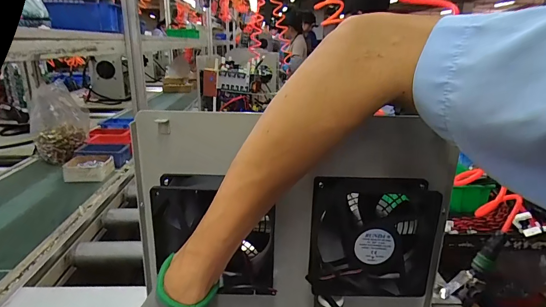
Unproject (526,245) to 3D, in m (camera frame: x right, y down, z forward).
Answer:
(0.517, 0.189, 0.713)

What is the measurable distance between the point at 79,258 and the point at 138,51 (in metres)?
0.679

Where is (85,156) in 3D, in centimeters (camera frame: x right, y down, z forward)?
(-55.8, 1.0, 103.6)

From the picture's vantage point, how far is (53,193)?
2.899 ft

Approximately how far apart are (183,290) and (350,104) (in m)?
0.190

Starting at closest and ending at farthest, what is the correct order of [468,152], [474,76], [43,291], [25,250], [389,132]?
1. [474,76]
2. [468,152]
3. [389,132]
4. [43,291]
5. [25,250]

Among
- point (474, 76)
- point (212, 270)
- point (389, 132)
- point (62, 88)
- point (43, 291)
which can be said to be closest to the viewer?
point (474, 76)

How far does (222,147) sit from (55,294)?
0.394 meters

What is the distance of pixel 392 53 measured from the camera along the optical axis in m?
0.263

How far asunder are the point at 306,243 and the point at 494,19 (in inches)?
11.58

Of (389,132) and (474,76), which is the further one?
(389,132)

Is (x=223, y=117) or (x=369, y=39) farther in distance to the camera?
(x=223, y=117)

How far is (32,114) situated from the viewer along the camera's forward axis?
3.605 feet

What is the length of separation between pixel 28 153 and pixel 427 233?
1275 millimetres

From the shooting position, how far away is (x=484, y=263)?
0.561m

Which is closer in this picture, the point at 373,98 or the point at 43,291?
the point at 373,98

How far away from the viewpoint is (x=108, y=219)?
0.823 m

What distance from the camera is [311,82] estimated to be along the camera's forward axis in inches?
10.48

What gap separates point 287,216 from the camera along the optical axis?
40.2 cm

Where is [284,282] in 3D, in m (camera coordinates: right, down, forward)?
(0.014, 0.162, 0.436)

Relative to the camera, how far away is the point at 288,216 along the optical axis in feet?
1.320

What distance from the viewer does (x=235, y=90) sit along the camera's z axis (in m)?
1.626

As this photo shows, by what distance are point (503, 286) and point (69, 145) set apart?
1405mm
